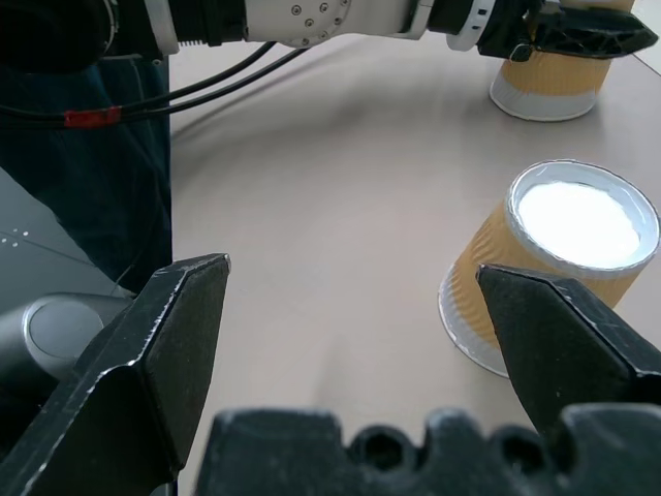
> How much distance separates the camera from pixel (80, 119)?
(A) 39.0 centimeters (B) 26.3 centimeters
(B)
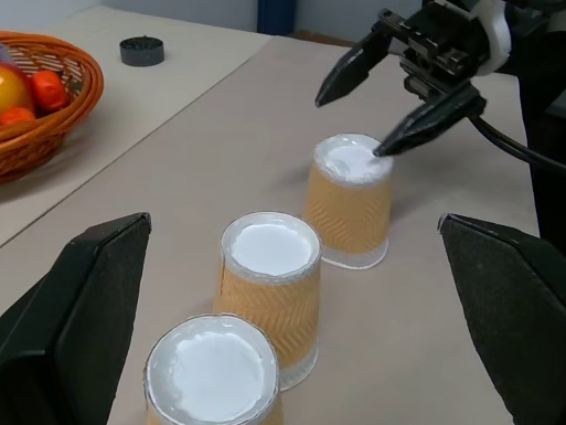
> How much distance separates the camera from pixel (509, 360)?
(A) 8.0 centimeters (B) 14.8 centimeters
(A)
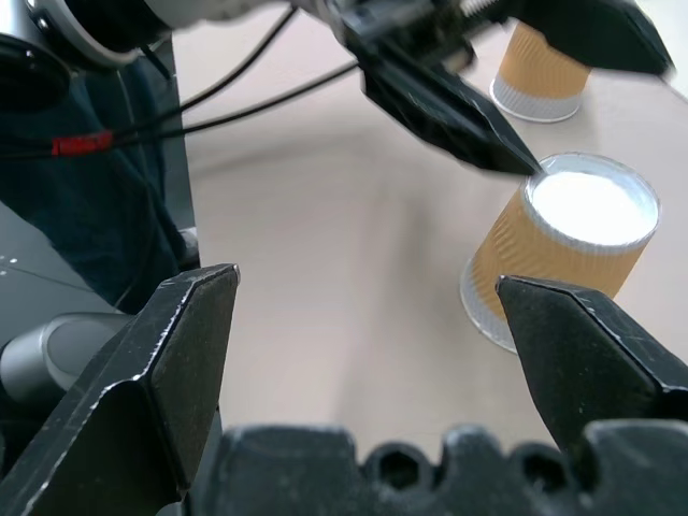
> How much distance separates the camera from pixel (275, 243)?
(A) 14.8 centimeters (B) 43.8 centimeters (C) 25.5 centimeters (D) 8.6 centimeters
(C)
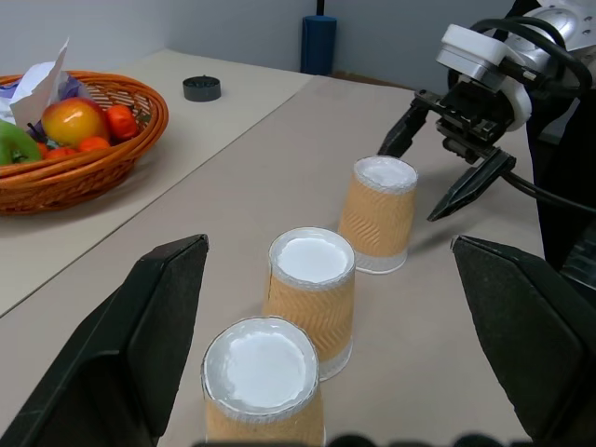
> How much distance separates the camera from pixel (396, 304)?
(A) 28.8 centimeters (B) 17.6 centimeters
(A)
